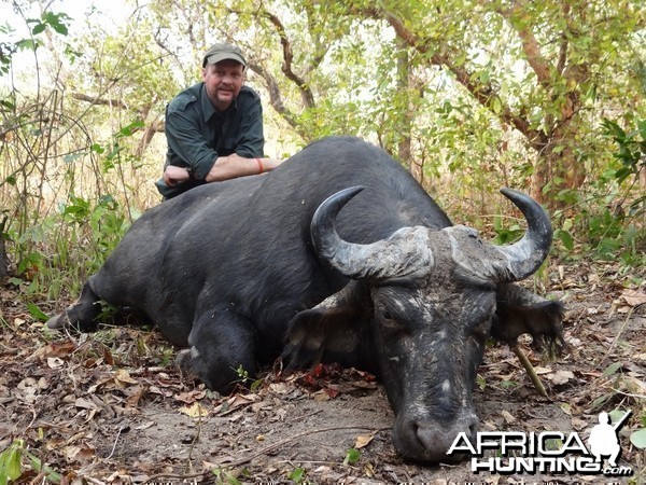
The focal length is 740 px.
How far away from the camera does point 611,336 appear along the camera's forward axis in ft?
16.1

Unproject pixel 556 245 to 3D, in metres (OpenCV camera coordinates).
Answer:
(2.25, 0.03, 7.16)

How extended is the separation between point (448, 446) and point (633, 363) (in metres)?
1.70

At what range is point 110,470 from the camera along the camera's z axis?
3.27 m

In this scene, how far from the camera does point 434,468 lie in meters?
3.21

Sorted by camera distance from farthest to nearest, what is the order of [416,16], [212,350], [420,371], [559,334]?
1. [416,16]
2. [212,350]
3. [559,334]
4. [420,371]

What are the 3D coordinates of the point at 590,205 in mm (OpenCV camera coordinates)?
(2717, -377, 7527)

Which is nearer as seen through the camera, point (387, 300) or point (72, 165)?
point (387, 300)

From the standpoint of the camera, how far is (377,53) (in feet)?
36.5

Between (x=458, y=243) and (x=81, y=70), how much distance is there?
41.9ft

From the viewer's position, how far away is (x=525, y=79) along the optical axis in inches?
283

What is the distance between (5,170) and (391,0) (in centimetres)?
424

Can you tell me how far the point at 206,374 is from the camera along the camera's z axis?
4777mm

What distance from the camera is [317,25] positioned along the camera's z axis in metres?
8.42

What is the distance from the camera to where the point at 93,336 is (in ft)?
18.4

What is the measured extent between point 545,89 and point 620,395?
15.6ft

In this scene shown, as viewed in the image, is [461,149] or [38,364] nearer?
[38,364]

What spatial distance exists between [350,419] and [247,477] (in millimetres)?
785

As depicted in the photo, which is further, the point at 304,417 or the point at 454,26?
the point at 454,26

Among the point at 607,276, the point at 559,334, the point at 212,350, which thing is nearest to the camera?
the point at 559,334

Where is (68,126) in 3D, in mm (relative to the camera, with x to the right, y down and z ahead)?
(-2401, -1091, 6988)

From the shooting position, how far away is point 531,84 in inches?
320

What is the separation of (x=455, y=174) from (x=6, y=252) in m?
5.24
